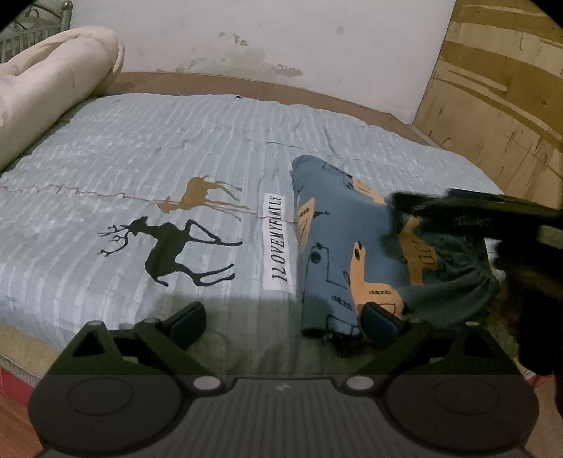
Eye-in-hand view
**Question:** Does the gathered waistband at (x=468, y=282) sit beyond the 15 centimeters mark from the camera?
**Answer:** yes

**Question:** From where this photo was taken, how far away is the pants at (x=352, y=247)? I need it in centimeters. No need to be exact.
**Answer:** It's about 19 centimeters away.

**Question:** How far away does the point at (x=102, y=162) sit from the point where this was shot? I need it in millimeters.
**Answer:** Close to 268 millimeters.

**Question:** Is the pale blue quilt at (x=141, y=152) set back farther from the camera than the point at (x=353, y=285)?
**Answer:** yes

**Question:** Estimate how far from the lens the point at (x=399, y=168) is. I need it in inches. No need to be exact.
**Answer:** Looks like 18 inches.

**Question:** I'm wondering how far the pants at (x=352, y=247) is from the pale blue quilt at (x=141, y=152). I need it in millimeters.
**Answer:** About 302 millimeters apart.

